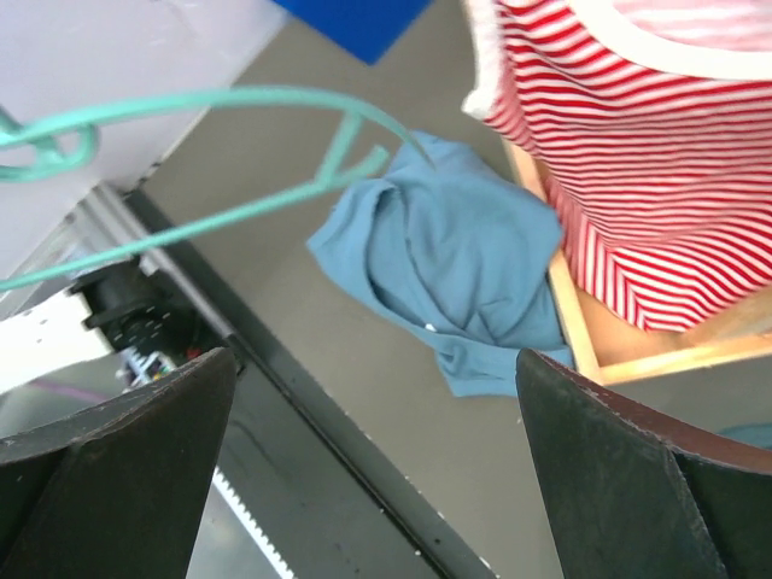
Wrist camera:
[request] Would a gripper entering from the left border of the photo reach the pink garment at column 658, row 157 sooner than one entering from the right border?
[reply] no
[request] If the pink garment at column 658, row 157 were knocked straight sideways toward the farther of the photo's left and right edges, which edge would it head for, right or left?
[reply] left
